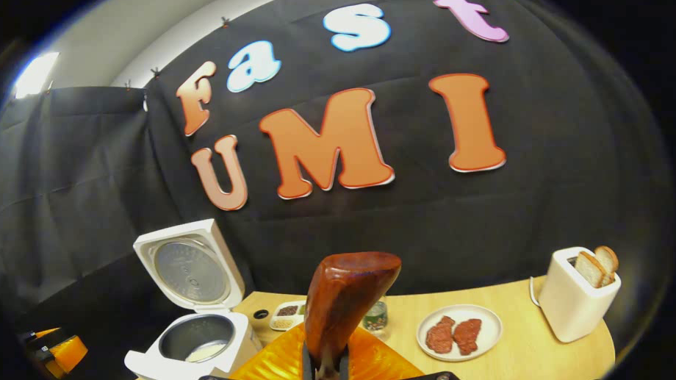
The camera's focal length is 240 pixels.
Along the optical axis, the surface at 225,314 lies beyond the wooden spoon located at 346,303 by 0.343 m.
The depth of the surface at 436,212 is 0.577 m.
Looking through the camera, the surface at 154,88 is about 0.784 m away.
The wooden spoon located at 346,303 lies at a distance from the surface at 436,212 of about 0.566 m.
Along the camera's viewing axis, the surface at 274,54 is 0.627 m out.
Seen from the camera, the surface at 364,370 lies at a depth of 0.074 m.
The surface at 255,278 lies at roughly 0.863 m from the camera.
